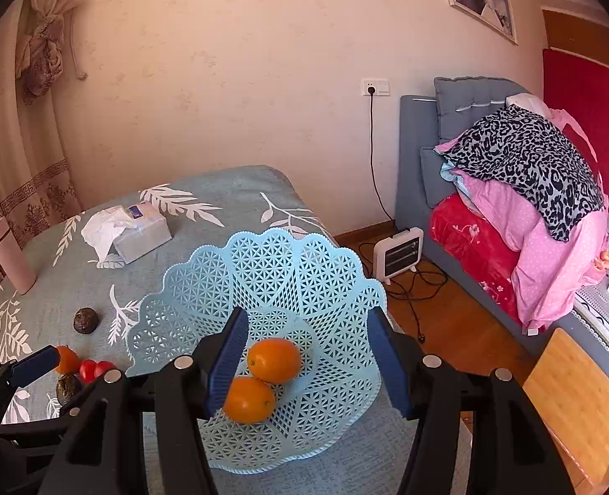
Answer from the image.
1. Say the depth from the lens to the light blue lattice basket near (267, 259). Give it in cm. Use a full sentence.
The estimated depth of the light blue lattice basket near (267, 259) from the camera is 26.0 centimeters.
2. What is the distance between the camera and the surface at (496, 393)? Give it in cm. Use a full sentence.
The surface at (496, 393) has a depth from the camera of 5.1 centimeters.
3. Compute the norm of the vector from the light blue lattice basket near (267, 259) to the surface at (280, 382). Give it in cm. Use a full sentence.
Between the light blue lattice basket near (267, 259) and the surface at (280, 382), the distance is 12.6 centimeters.
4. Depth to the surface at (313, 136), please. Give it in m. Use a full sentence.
The camera is separated from the surface at (313, 136) by 1.149 meters.
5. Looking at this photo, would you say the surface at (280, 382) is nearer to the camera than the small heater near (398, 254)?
yes
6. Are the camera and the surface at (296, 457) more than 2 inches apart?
yes
